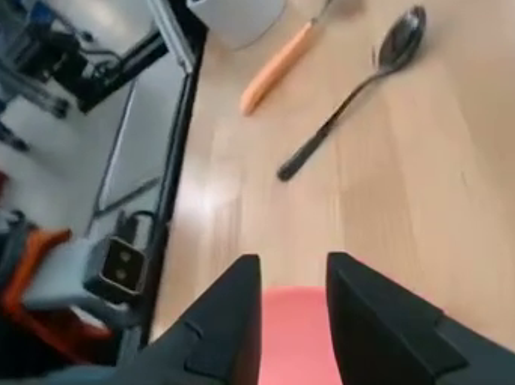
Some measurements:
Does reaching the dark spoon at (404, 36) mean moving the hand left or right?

From what I can see, right.

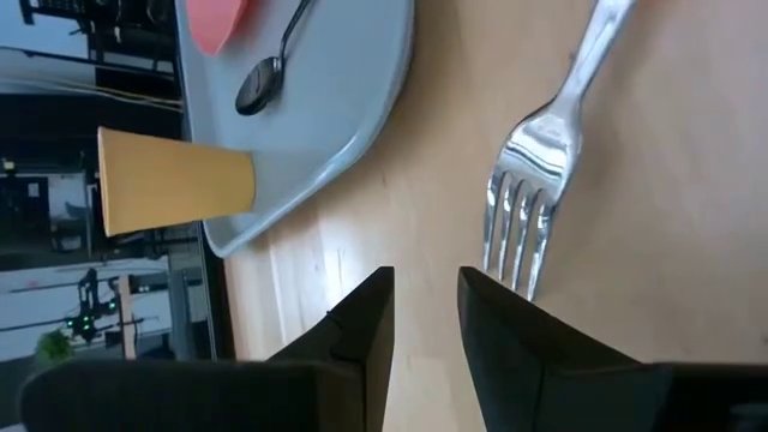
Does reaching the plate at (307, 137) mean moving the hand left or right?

From what I can see, left.

